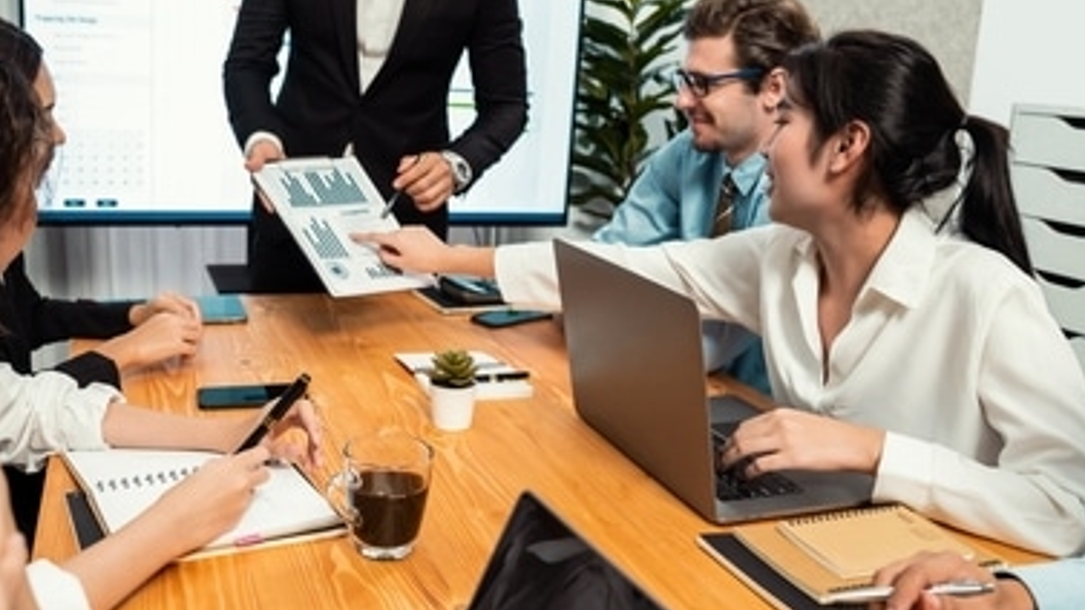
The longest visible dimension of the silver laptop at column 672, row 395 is 36cm.
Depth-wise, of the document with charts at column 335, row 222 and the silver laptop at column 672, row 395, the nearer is the silver laptop.
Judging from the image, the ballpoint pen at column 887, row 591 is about 15cm long.
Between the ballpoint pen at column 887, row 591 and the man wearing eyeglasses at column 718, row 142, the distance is 109cm.
